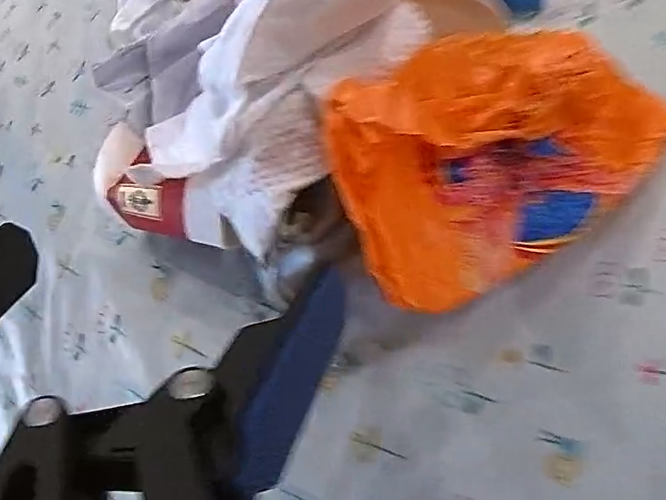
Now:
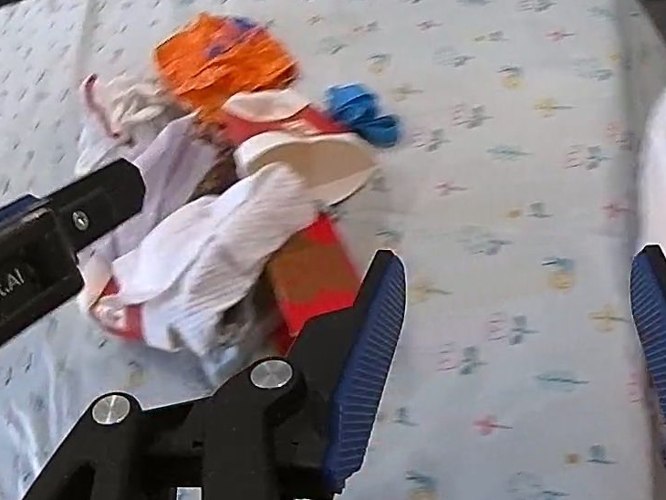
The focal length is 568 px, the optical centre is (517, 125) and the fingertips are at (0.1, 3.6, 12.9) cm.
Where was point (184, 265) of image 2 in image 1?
[249, 126]
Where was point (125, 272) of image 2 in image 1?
[163, 141]
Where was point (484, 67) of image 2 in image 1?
out of view
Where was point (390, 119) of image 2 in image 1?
out of view
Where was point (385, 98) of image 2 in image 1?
out of view
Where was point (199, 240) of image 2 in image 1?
[272, 94]
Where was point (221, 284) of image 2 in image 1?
[300, 151]
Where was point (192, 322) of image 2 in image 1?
[254, 203]
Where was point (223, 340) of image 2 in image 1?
[288, 234]
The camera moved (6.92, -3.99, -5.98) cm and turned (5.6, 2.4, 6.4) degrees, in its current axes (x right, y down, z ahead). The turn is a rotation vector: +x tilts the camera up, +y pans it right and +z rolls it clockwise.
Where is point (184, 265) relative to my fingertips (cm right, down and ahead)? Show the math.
Same point in image 1: (249, 126)
Lens distortion: too large to triangulate
Estimated depth ≈ 23.9 cm
Right of the camera ≈ -16.4 cm
Down from the camera ≈ 6.9 cm
Offset = (right, down, depth) − fingertips = (-16.4, 6.9, 23.9) − (0.1, 3.6, 12.9) = (-16.5, 3.3, 11.0) cm
Between the fingers? no
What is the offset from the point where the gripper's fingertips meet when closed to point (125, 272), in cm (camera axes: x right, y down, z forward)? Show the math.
Same point in image 1: (163, 141)
Lens distortion: too large to triangulate
Estimated depth ≈ 25.7 cm
Right of the camera ≈ -22.2 cm
Down from the camera ≈ 8.3 cm
Offset = (right, down, depth) − fingertips = (-22.2, 8.3, 25.7) − (0.1, 3.6, 12.9) = (-22.3, 4.7, 12.8) cm
Between the fingers? no
